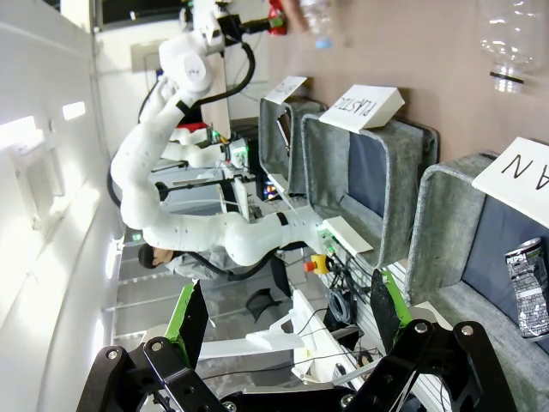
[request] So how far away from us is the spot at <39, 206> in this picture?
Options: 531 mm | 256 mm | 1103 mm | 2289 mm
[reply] 2289 mm
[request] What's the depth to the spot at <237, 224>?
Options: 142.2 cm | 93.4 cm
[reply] 93.4 cm
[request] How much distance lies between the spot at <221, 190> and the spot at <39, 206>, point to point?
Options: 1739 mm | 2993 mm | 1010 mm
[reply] 1739 mm
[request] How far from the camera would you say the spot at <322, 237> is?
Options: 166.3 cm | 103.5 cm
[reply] 103.5 cm
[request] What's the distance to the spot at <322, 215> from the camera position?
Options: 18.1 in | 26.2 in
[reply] 26.2 in
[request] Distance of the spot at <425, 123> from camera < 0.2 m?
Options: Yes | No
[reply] No
